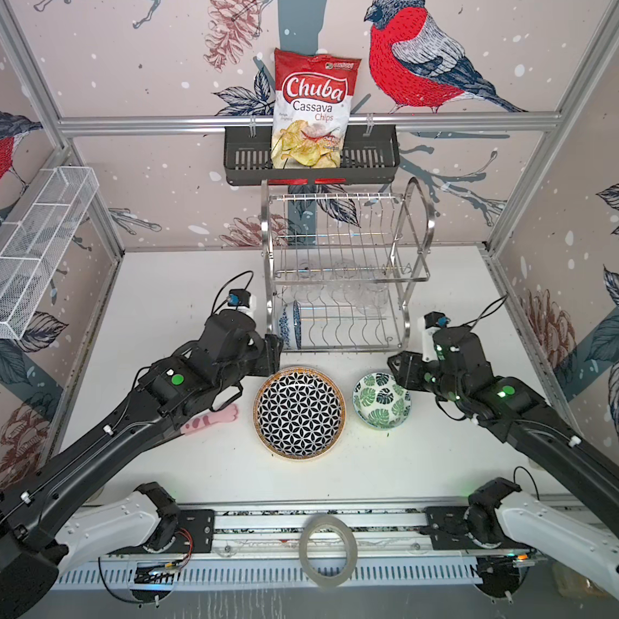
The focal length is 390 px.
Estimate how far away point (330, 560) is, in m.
0.721
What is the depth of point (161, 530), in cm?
64.4
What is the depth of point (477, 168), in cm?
107.3
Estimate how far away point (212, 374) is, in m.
0.540
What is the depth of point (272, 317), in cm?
90.6
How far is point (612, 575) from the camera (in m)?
0.464
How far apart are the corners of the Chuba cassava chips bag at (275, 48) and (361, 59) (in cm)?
18.3
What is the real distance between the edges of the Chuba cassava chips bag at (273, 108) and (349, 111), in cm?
16.5
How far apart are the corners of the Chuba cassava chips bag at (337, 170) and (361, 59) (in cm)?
23.2
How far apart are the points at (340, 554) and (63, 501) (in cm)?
54.2
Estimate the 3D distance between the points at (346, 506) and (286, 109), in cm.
83.5
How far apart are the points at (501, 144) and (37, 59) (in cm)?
110.8
